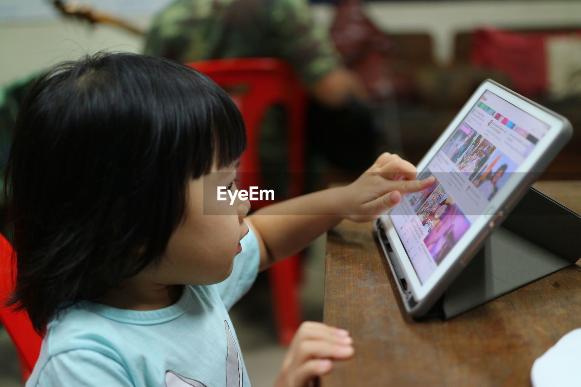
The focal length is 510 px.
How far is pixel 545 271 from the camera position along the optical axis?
57 centimetres

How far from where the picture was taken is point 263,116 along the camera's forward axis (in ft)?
4.93

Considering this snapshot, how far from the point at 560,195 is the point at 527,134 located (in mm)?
406

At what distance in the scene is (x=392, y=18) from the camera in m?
3.27

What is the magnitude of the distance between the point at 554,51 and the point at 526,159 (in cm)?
289

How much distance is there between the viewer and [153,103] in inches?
19.9

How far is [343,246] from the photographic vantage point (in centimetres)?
67

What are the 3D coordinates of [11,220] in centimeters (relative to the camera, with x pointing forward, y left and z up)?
(59, 32, -3)

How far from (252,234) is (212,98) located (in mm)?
277

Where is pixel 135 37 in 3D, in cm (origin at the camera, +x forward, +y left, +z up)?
(281, 86, 86)

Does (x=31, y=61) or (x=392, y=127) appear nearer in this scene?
(x=392, y=127)

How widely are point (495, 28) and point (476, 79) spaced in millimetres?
627

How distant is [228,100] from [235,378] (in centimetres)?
34

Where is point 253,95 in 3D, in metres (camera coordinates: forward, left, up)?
(1.43, 0.10, 0.28)

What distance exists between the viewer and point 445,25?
10.7ft

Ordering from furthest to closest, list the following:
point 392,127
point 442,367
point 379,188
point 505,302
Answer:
point 392,127
point 379,188
point 505,302
point 442,367

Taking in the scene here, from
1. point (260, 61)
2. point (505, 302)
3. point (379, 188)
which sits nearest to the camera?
point (505, 302)

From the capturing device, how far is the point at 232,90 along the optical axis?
141 centimetres

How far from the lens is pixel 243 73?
4.59 ft

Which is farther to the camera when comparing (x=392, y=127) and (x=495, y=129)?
(x=392, y=127)

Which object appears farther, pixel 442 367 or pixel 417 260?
pixel 417 260

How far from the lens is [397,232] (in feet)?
2.07

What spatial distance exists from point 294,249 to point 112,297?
1.02 ft
